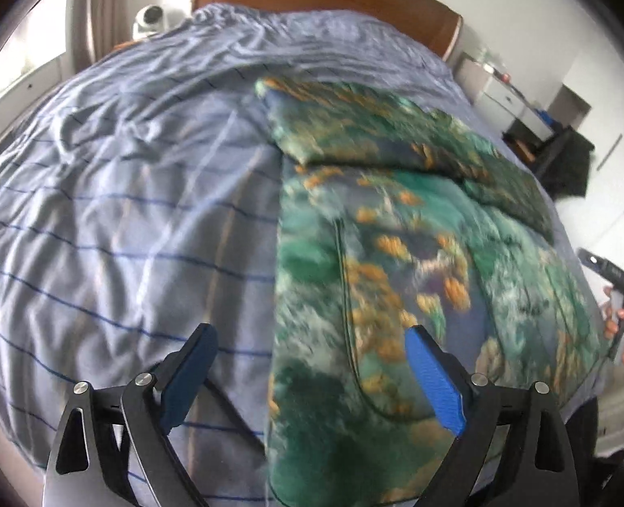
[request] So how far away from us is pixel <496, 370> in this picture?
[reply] approximately 150mm
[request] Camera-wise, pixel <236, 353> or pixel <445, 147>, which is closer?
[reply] pixel <236, 353>
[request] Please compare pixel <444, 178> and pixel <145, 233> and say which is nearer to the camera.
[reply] pixel <145, 233>
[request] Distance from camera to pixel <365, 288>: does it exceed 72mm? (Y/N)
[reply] Y
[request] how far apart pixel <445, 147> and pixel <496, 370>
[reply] approximately 286mm
